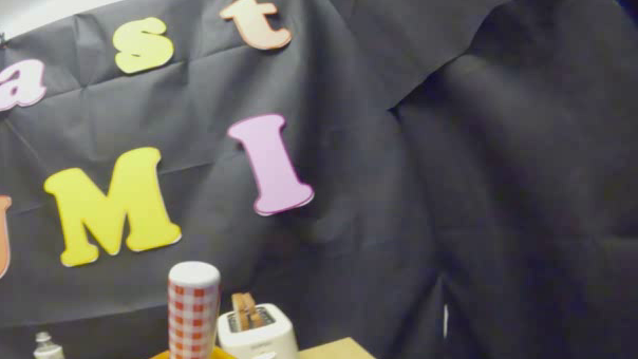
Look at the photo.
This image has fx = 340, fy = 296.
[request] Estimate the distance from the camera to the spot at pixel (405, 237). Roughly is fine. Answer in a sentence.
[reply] I'd say 961mm.
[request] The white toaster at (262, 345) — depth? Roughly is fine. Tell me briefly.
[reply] About 465mm.
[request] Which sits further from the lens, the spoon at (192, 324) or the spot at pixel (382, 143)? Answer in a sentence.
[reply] The spot at pixel (382, 143) is the farther one.
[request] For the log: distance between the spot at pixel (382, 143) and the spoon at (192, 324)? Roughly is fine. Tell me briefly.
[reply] roughly 982mm
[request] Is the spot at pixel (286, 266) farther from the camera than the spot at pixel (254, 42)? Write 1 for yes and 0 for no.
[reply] 0
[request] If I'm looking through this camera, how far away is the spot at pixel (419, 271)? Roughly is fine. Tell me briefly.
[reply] 949mm.
